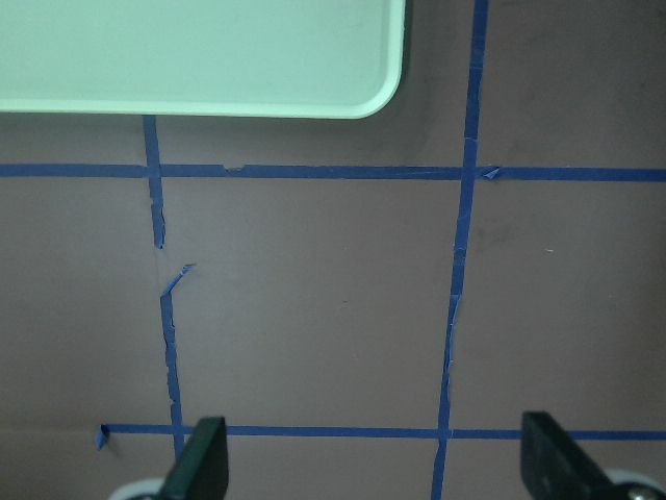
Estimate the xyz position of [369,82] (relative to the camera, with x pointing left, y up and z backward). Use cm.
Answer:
(-2.6, 12.4, -35.4)

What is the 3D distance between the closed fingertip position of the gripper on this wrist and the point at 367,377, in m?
0.276

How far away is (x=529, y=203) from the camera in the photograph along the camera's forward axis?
0.383 meters

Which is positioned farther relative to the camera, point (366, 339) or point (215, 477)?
point (366, 339)

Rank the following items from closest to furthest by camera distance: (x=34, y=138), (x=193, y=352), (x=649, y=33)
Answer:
(x=649, y=33)
(x=34, y=138)
(x=193, y=352)

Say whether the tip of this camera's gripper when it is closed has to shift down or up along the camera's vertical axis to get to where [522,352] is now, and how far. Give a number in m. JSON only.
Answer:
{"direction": "down", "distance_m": 0.030}

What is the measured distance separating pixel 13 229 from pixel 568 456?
1.393 ft

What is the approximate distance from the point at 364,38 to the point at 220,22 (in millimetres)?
104

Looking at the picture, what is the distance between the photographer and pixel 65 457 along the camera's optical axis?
1.500 ft

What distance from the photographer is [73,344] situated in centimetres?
42.1

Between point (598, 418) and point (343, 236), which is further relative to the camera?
point (598, 418)

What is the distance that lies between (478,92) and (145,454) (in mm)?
433

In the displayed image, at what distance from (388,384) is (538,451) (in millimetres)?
306

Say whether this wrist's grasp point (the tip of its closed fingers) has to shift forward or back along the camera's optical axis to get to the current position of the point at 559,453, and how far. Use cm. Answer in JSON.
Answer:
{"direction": "back", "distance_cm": 4.0}

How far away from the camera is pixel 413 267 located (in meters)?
0.399

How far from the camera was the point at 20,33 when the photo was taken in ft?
1.135

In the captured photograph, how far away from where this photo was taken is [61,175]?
37.8 cm

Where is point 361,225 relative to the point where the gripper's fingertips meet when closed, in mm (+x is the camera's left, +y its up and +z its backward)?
(-10, 79, -228)

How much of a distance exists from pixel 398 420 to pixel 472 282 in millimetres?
146

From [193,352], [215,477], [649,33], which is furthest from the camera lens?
[193,352]

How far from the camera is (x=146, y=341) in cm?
42.0

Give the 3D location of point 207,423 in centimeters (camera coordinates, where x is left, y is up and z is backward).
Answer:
(3.7, -5.0, -14.0)

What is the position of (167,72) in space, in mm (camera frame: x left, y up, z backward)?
(123, 131, -353)

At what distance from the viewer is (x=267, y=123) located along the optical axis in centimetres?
36.5

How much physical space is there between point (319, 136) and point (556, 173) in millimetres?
186

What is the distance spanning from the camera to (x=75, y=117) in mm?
365
